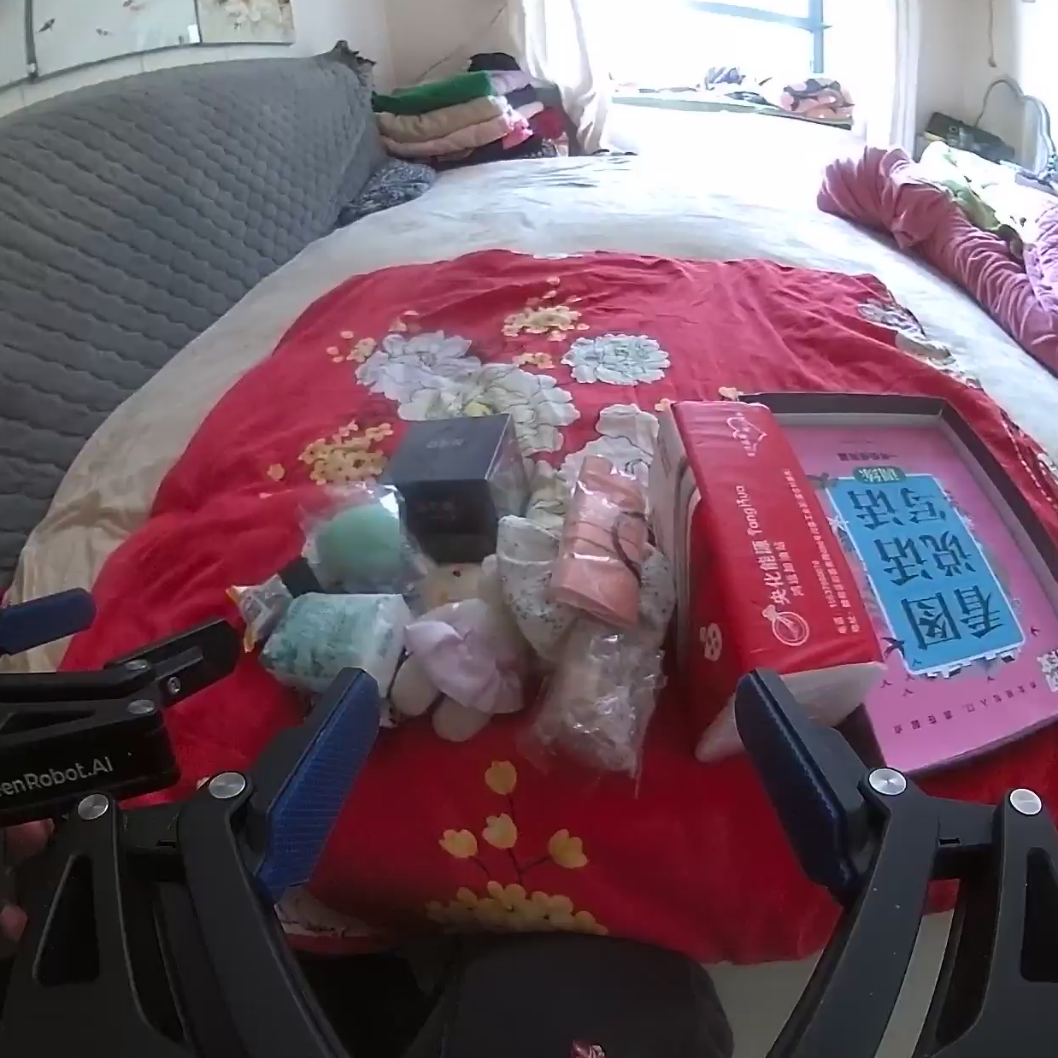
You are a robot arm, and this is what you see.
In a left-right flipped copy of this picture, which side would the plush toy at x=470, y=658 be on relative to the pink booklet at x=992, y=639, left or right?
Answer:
right
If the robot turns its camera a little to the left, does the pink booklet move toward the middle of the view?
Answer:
no
